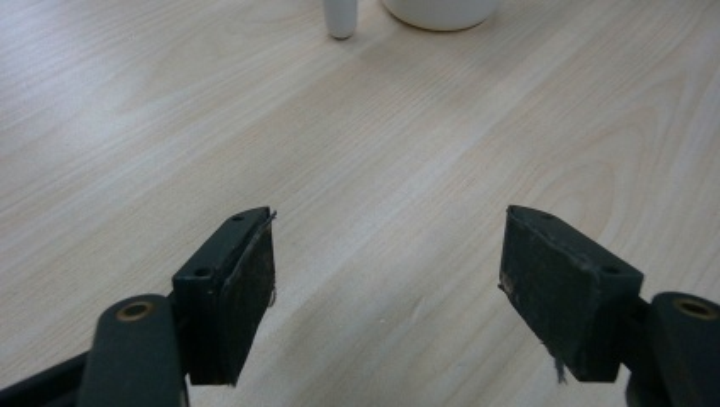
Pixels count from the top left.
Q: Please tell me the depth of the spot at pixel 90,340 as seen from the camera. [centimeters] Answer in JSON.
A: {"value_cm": 12.2}
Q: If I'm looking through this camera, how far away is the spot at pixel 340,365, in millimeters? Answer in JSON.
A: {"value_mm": 119}
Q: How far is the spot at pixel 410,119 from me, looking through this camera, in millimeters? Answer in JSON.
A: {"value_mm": 173}
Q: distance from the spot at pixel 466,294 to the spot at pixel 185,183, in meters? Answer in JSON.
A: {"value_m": 0.121}
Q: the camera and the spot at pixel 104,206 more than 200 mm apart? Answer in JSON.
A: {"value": false}
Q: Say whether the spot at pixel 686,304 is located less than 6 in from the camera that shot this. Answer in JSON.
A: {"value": true}
